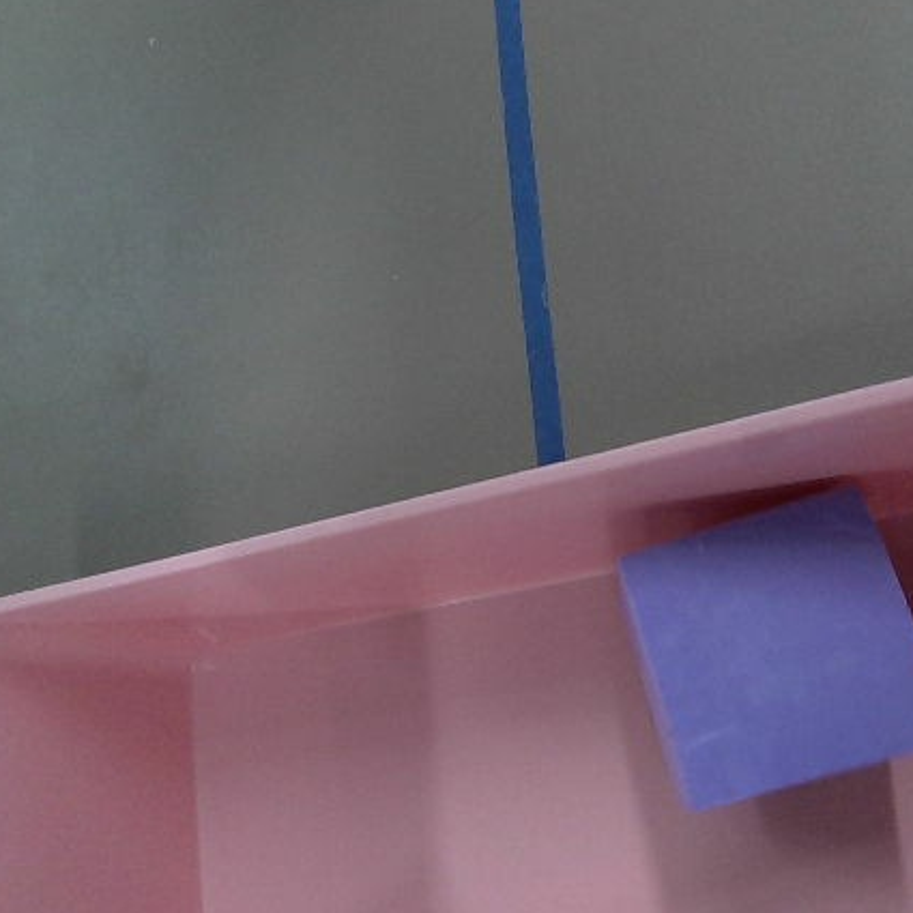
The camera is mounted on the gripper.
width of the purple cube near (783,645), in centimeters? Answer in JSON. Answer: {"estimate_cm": 6.3}
